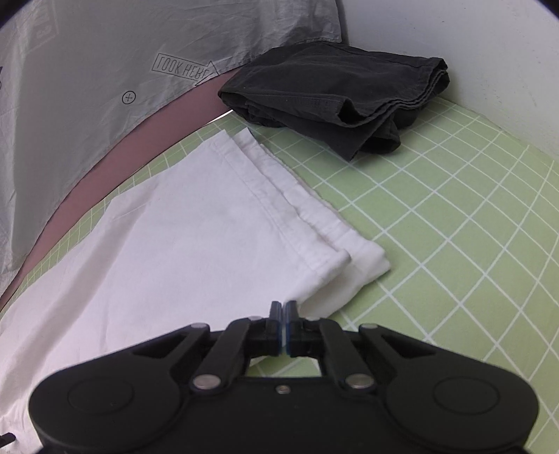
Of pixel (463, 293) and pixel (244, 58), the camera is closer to pixel (463, 293).
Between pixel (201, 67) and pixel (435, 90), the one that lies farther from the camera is pixel (201, 67).
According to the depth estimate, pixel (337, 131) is 0.265 metres from the camera.
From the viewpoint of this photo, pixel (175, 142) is 0.487 metres away.
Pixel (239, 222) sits 0.256 metres from the camera.
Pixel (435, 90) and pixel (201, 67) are 0.430 metres apart.
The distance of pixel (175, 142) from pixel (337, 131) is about 0.360 metres.
